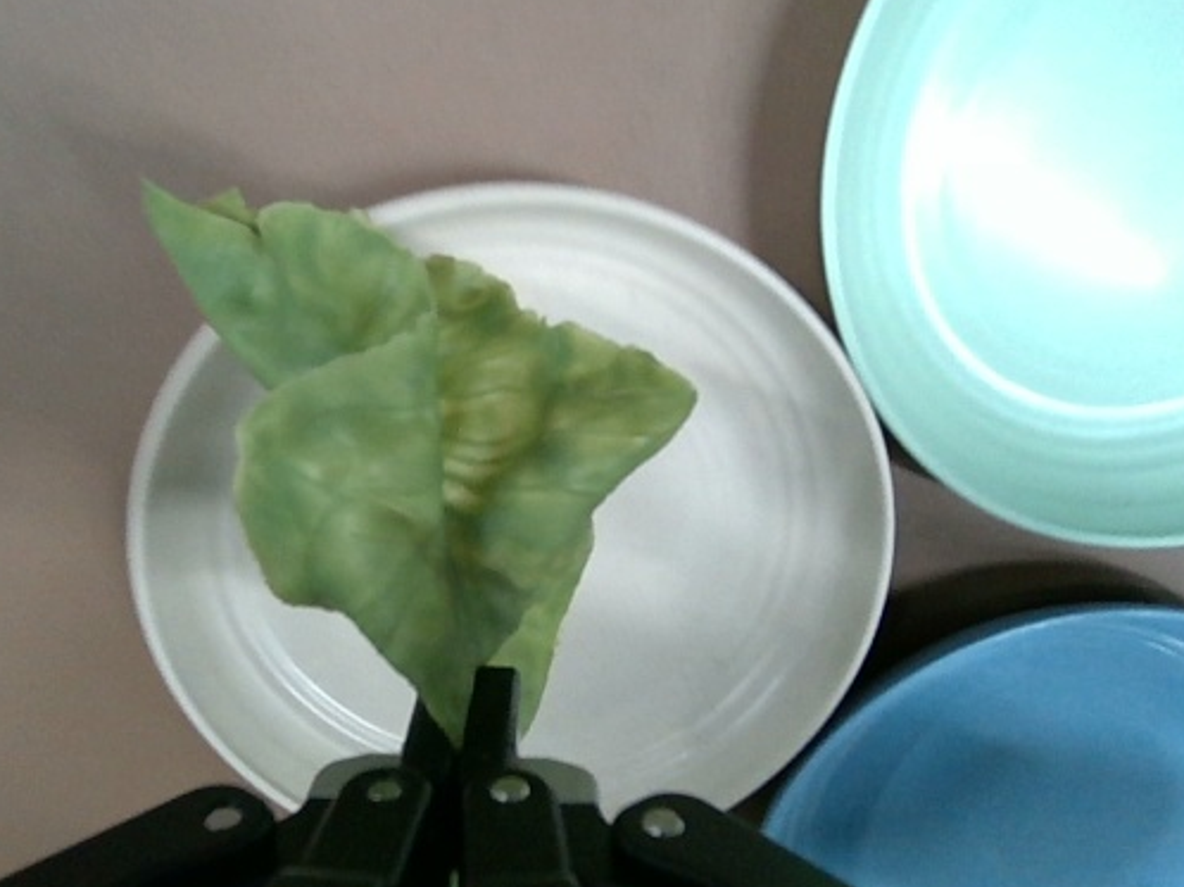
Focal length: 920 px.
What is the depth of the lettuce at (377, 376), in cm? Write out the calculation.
Real size ≈ 6.1 cm
Edge pixels: (271, 585), (439, 257)
Size in the image = √((439 - 271)² + (585 - 257)²) = 369 px
Distance from the camera = focal length · real size / size in the image = 920 · 6.1 / 369 = 15.2 cm
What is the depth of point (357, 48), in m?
0.223
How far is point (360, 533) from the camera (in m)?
0.144
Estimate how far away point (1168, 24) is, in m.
0.221
